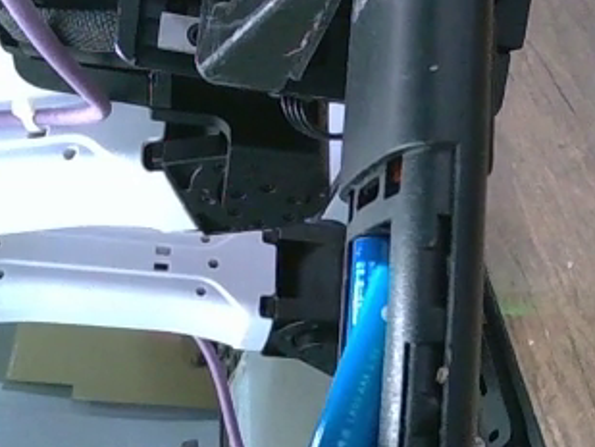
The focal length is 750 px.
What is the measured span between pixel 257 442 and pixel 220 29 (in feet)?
2.57

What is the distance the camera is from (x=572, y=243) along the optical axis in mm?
437

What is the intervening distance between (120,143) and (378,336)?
0.829 feet

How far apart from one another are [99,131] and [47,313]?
0.488 ft

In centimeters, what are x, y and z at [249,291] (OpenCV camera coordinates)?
(-2.7, 3.9, 43.4)

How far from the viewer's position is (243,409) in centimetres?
96.0

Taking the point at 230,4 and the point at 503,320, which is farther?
the point at 503,320

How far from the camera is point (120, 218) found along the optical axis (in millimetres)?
358

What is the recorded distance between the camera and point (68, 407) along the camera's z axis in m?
3.31

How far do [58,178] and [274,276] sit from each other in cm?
14.9

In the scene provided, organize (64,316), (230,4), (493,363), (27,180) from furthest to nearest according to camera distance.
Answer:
1. (493,363)
2. (64,316)
3. (27,180)
4. (230,4)

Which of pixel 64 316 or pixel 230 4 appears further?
pixel 64 316

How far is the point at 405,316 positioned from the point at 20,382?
3494mm

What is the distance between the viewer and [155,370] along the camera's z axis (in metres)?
3.50

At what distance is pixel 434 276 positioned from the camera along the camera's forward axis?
87mm

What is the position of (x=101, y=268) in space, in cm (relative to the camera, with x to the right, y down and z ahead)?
(-10.7, 2.5, 42.0)

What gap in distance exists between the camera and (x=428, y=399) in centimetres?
8.4

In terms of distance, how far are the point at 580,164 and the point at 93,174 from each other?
0.28 metres

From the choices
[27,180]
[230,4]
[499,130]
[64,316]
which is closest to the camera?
[230,4]

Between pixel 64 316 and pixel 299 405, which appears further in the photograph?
pixel 299 405

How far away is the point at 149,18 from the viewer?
201mm

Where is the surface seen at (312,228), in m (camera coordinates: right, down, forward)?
(0.010, 0.003, 0.462)

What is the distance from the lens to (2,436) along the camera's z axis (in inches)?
124.32
